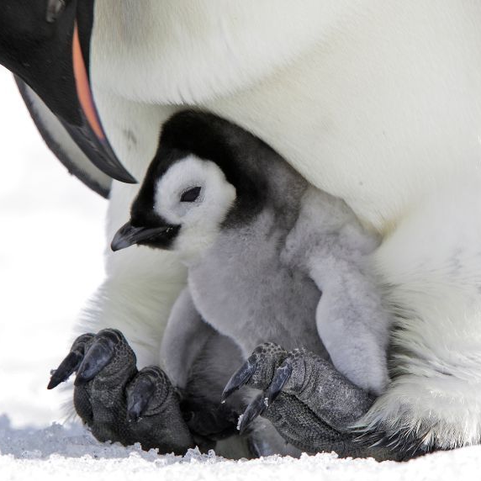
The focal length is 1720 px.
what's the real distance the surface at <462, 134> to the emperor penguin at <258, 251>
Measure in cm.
15.9cm
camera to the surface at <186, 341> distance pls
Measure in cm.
115.5cm
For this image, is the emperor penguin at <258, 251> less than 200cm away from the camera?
Yes
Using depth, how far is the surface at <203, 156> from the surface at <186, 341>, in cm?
13.6cm
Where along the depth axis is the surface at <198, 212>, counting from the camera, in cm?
109.3cm
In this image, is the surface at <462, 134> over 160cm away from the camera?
No
